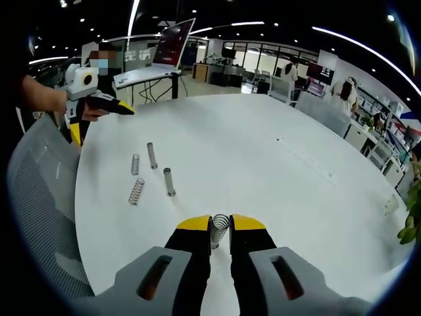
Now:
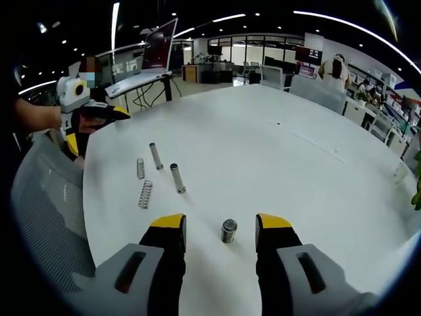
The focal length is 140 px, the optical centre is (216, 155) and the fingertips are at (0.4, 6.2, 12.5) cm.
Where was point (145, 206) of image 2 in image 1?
[135, 202]
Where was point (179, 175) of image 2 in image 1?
[171, 179]
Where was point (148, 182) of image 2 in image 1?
[141, 179]
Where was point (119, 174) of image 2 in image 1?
[114, 166]
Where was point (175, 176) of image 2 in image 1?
[167, 179]
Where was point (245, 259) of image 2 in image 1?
[225, 265]
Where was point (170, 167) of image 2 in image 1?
[163, 171]
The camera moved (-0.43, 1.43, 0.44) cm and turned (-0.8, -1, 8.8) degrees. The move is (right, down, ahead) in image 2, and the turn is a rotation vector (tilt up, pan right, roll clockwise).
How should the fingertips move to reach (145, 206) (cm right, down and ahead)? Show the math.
Match in image 1: (135, 202)
Lens distortion: too large to triangulate
Estimated depth ~ 20.0 cm
Right of the camera ~ -11.7 cm
Down from the camera ~ 8.5 cm
From the fingertips = (right, down, depth) - fingertips = (-11.7, 8.5, 20.0) - (0.4, 6.2, 12.5) = (-12.1, 2.3, 7.5) cm
Between the fingers? no
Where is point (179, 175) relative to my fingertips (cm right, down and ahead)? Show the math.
Match in image 1: (171, 179)
Lens distortion: small
With the camera's turn undone = (171, 179) rotated by (0.8, 1, -8.8) degrees = (178, 183)
Shift in y = 183 - 175 = 8 px, too small to triangulate
Estimated depth ~ 20.4 cm
Right of the camera ~ -5.6 cm
Down from the camera ~ 3.0 cm
From the fingertips = (right, down, depth) - fingertips = (-5.6, 3.0, 20.4) - (0.4, 6.2, 12.5) = (-6.0, -3.2, 7.9) cm
Between the fingers? no
